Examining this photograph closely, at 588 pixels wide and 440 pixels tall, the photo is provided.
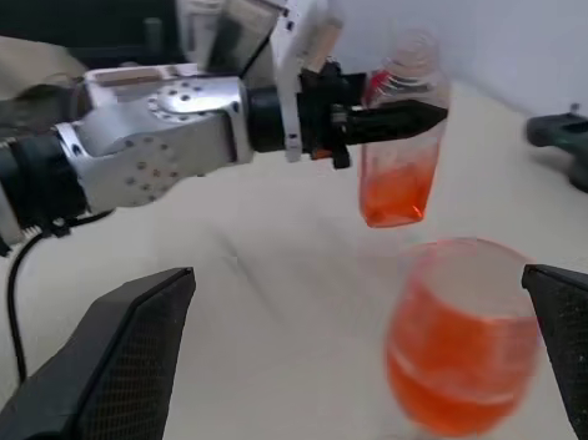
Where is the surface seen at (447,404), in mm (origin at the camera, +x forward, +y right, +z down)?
(212, 68, 82)

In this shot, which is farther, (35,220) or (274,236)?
(274,236)

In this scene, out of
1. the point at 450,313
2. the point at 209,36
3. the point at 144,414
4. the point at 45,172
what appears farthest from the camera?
the point at 209,36

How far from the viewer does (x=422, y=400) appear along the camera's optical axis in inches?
8.57

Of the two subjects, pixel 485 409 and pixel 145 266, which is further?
pixel 145 266

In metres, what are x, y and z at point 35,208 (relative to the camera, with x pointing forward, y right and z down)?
(0.318, -0.165, -0.007)

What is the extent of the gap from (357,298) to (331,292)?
0.024 meters

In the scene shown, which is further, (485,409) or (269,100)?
(269,100)

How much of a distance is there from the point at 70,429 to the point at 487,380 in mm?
190

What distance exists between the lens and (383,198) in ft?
1.348

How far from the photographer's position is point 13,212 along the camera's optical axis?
1.023 ft

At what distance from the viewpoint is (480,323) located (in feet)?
0.653

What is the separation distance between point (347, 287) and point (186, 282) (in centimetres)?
35.3

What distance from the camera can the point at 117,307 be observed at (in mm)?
77

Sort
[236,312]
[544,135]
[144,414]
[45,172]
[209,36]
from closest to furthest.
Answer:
[144,414] < [45,172] < [236,312] < [544,135] < [209,36]

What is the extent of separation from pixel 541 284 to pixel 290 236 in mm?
409

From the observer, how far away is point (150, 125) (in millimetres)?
323

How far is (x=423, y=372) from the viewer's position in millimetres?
213

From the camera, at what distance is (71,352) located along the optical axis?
68mm

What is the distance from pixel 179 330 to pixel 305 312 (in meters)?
0.326

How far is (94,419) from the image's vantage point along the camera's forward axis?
60mm

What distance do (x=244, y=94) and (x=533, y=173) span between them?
0.468m

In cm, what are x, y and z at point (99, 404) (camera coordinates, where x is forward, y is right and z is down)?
(6.1, -2.4, 2.3)
